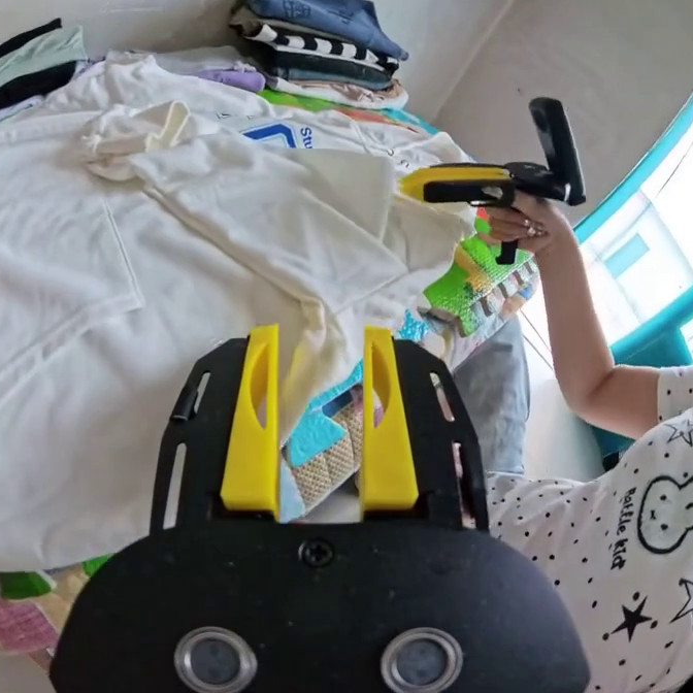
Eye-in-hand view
Operator: Determine whether the surface at (144, 193) is positioned at a distance of less than 4.8 inches from the camera.
Robot: Nope
Operator: The surface at (145, 278) and the surface at (396, 382): distance?
Robot: 9.6 inches
Operator: Given the surface at (325, 78) and the surface at (306, 537), return the one farther from the camera.
Robot: The surface at (325, 78)
